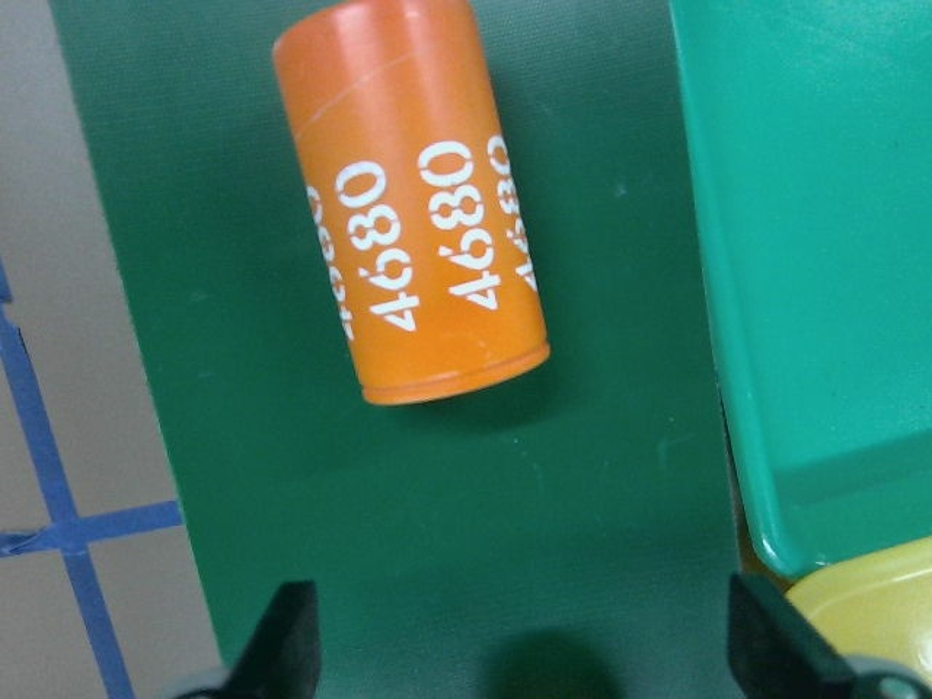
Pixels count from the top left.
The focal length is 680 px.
Determine the lateral and vertical displacement of the end effector required to align it with the orange cylinder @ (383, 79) in the gripper frame. -> left: 28 millimetres, up: 113 millimetres
How far does the orange cylinder lie from the point of view of this shot? -> 133 millimetres
